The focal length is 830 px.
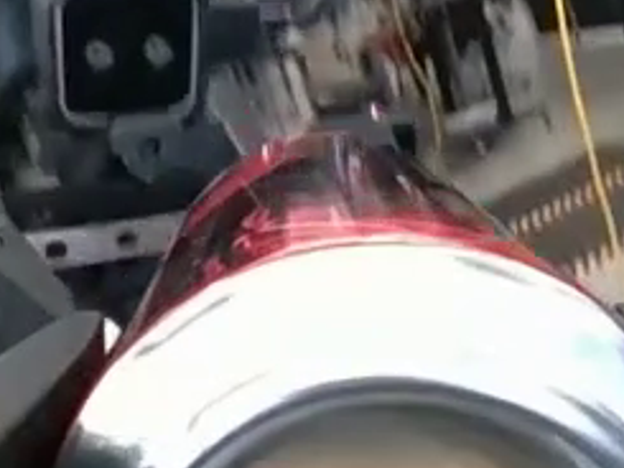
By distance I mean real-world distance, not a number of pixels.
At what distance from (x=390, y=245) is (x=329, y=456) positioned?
0.019 metres

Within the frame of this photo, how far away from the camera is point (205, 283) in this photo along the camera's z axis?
7.9cm

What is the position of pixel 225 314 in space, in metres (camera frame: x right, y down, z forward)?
(-0.008, 0.007, 0.074)

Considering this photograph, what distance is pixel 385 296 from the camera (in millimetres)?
73

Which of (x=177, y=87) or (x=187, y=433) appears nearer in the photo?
(x=187, y=433)

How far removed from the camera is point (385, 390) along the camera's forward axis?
69 mm

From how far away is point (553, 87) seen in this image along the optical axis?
528.7 centimetres

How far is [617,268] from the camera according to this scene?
3218 mm

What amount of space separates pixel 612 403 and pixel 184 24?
188 mm

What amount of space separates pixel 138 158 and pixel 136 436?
0.171 meters

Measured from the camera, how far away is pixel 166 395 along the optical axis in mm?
72

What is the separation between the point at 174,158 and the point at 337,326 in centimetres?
17.2

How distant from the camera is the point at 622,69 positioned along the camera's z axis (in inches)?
206.49

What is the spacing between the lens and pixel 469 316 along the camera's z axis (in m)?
0.072

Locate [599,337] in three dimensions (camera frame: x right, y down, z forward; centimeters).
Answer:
(2.5, 0.9, 7.5)

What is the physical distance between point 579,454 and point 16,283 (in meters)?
0.136

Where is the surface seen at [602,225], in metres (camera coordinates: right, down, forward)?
(1.223, -0.040, 3.575)

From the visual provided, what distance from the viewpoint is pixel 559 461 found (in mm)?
71

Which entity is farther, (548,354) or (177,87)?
(177,87)
